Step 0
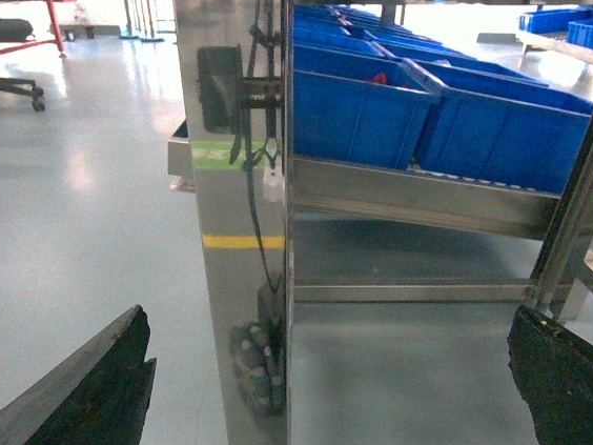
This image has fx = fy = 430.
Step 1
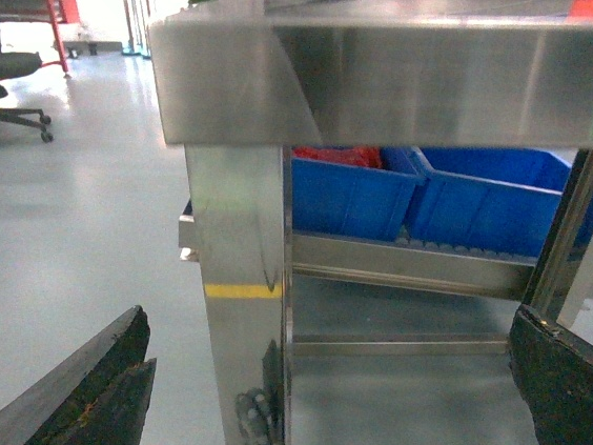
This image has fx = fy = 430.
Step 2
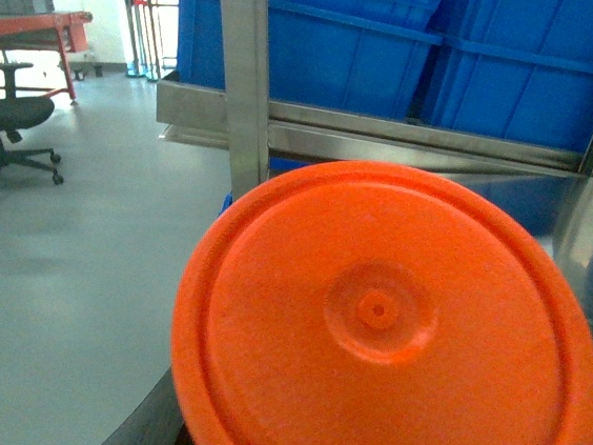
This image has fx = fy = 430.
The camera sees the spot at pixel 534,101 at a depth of 76.1cm.
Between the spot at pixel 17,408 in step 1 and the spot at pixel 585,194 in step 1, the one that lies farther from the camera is the spot at pixel 585,194 in step 1.
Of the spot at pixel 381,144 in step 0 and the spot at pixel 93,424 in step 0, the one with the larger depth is the spot at pixel 381,144 in step 0.
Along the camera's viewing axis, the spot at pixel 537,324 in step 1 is 9.0cm out.
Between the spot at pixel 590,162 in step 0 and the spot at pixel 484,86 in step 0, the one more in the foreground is the spot at pixel 590,162 in step 0.
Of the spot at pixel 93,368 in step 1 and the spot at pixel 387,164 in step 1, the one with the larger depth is the spot at pixel 387,164 in step 1.
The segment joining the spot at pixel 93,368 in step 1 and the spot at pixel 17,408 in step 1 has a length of 1.2cm.
